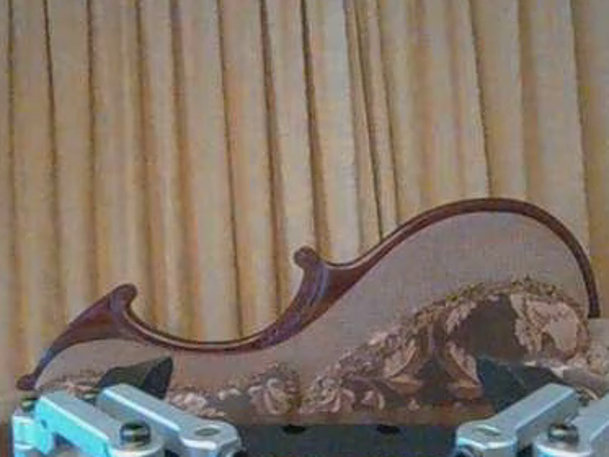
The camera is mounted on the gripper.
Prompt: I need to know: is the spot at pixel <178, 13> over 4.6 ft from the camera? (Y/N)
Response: Y

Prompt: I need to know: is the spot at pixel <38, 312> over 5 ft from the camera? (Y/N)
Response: Y

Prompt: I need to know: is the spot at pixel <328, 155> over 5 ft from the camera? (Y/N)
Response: Y

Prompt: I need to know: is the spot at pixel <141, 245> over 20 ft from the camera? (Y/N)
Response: N

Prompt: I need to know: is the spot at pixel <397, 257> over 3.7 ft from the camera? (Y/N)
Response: Y

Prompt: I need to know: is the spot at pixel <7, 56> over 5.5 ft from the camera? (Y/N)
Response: Y

